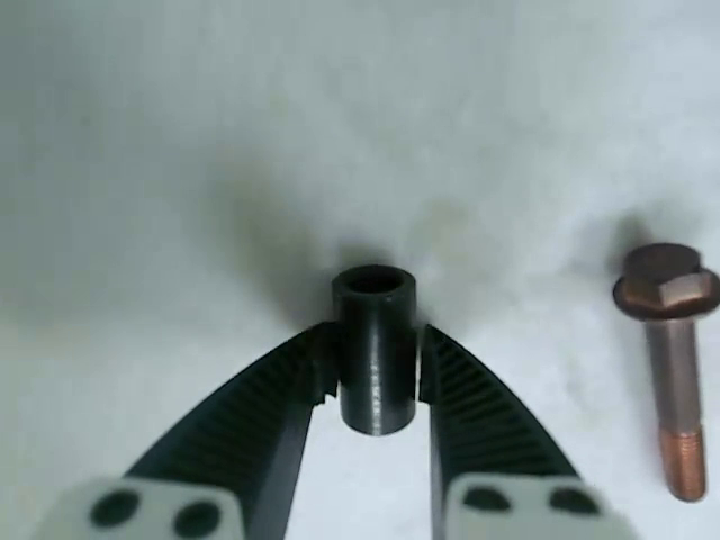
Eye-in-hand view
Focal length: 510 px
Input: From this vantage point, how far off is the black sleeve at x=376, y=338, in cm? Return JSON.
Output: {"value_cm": 12.3}
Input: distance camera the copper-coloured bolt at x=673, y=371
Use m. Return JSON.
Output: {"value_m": 0.126}
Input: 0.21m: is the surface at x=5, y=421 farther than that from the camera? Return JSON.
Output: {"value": false}
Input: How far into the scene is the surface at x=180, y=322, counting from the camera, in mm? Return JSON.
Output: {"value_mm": 139}
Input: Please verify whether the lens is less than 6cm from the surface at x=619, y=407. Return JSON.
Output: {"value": false}
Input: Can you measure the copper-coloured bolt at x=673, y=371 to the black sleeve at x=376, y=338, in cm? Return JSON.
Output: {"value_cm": 7.4}
